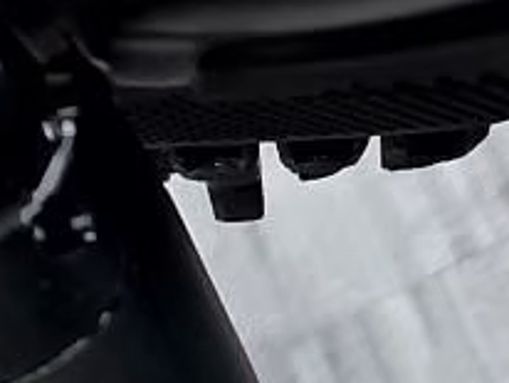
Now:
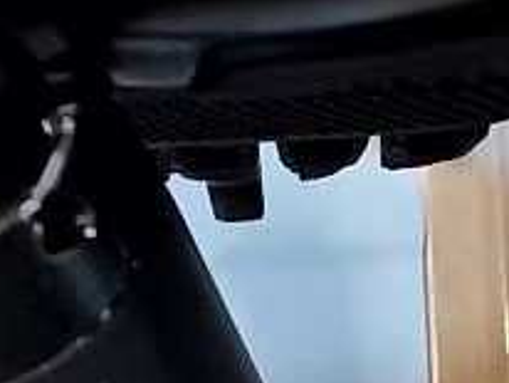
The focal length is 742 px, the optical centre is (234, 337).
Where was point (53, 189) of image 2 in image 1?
on the gripper
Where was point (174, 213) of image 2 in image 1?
on the gripper
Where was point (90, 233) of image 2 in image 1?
on the gripper
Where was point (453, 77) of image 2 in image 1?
on the gripper
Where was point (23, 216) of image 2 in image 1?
on the gripper
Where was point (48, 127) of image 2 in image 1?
on the gripper
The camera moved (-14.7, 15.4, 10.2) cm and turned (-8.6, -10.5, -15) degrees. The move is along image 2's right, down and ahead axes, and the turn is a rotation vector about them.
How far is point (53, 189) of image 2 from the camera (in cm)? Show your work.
Same point in image 1: it moves with the camera, so can't triangulate
Depth: about 5.6 cm
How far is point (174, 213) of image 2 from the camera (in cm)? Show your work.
Same point in image 1: it moves with the camera, so can't triangulate
Depth: about 6.6 cm
